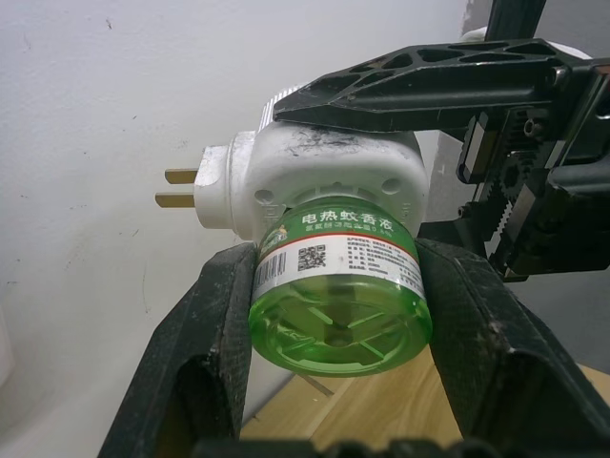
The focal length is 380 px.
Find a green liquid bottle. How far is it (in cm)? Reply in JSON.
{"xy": [339, 305], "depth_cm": 7.5}
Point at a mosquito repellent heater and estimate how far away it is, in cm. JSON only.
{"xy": [329, 173], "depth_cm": 9.1}
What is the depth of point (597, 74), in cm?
8.6
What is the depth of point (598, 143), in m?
0.10
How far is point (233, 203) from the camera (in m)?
0.10
